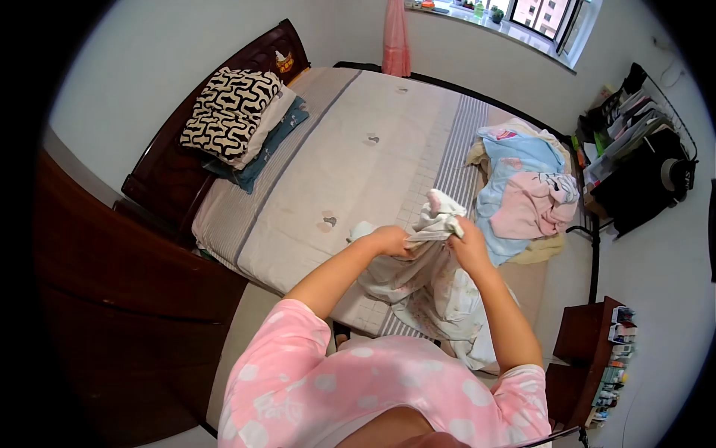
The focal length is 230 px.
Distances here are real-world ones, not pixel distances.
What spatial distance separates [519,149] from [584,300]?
61.78 inches

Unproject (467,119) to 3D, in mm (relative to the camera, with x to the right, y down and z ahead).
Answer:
(662, -834, 1468)

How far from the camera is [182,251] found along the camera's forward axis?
3.487ft

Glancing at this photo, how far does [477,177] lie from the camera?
1264mm

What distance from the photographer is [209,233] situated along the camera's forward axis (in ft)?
3.876

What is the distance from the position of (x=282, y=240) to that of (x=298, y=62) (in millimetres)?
1602

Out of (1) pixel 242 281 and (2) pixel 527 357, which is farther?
(1) pixel 242 281

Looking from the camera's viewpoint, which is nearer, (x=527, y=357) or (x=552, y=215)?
(x=527, y=357)

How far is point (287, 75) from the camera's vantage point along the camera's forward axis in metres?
1.534

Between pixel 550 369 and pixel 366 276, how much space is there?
157.2 cm

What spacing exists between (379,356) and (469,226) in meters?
0.277

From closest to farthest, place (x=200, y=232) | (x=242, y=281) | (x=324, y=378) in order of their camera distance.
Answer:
(x=324, y=378) < (x=200, y=232) < (x=242, y=281)

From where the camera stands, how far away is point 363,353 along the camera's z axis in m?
0.317

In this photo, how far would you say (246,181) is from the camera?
4.094 ft

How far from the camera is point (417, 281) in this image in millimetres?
912

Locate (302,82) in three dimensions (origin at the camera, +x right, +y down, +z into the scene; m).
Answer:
(-0.655, -1.276, 1.583)

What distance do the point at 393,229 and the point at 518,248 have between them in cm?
81.1

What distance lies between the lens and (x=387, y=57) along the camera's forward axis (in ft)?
6.071

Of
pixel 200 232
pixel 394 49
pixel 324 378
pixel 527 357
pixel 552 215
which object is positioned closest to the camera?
pixel 324 378

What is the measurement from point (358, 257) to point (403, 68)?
7.808ft

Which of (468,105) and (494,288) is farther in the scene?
(468,105)

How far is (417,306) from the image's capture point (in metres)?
0.990

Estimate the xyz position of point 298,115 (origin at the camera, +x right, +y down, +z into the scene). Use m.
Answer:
(-0.574, -0.822, 1.406)
